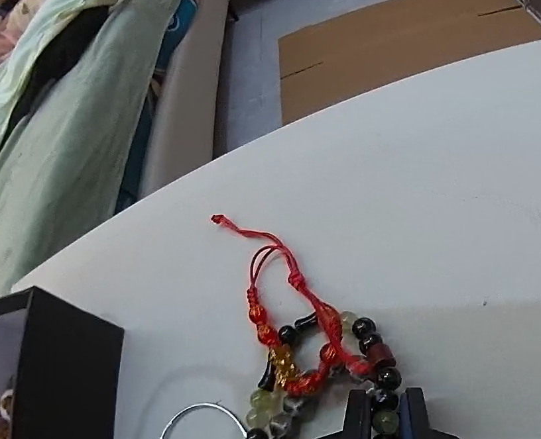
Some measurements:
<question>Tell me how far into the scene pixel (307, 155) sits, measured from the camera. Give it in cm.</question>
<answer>That's 19.6 cm.</answer>
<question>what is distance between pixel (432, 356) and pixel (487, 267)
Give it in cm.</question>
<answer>Around 3.7 cm, point to point.</answer>
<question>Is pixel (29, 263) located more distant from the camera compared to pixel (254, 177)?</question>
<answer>Yep.</answer>
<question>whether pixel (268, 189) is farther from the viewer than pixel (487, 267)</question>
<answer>Yep.</answer>
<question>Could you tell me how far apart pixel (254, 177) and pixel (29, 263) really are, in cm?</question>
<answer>Close to 28.0 cm.</answer>
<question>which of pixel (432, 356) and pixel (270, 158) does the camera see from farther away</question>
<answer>Pixel (270, 158) is further.</answer>
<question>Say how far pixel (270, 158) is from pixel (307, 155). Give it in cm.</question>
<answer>Around 2.2 cm, point to point.</answer>
